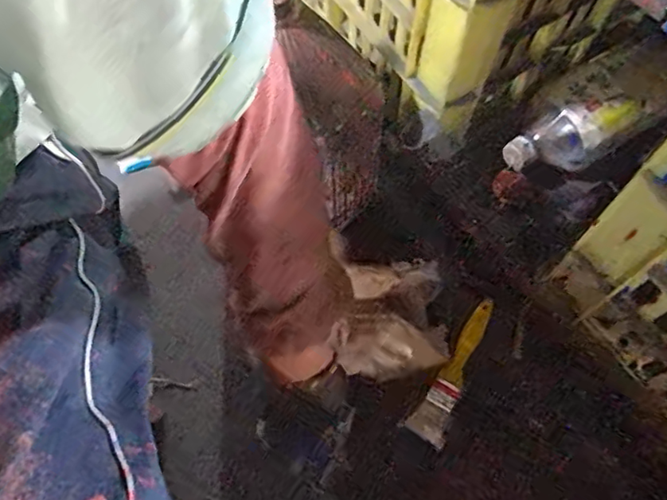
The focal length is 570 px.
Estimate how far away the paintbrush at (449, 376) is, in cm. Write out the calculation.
Edges: (486, 298), (432, 446)
Physical size across the line of sight ≈ 17.3 cm
Size in pixels = √((486 - 432)² + (446 - 298)²) = 158 px
Depth = focal length · physical size / size in pixels = 570 · 17.3 / 158 = 62.4 cm
